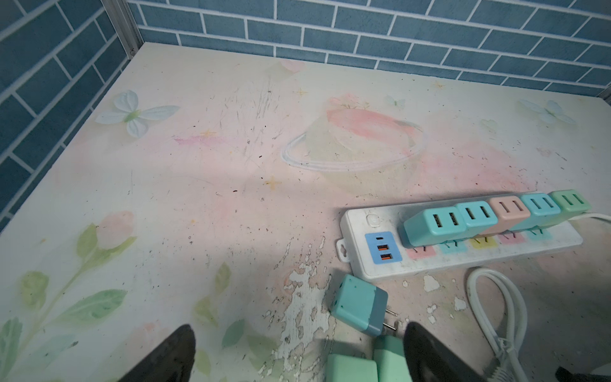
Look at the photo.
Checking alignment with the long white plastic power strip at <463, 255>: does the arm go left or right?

From what I can see, right.

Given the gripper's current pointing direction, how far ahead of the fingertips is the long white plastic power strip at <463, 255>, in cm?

13.5 cm forward.

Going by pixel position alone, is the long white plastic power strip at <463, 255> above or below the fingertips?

The long white plastic power strip at <463, 255> appears above the fingertips in the 2D image.

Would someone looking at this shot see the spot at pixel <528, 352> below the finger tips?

Yes.

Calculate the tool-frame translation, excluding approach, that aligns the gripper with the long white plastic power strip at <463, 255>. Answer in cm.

It's 19.6 cm right and 6.8 cm down in the gripper's frame.

